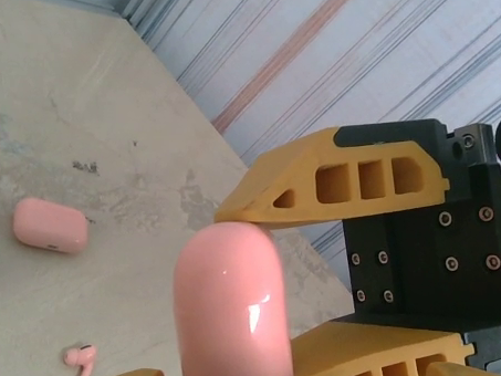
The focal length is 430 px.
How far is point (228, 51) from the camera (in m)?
0.778
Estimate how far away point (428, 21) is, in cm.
66.6
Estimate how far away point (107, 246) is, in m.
0.423
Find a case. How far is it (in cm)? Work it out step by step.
Pixel: (231, 334)
Endpoints: (179, 341), (287, 330)
Apparent size = √((287 − 179)² + (341 − 330)²) = 109 px
True size ≈ 2.0 cm
Distance from the camera = focal length × true size / apparent size = 430 × 2.0 / 109 = 7.9 cm
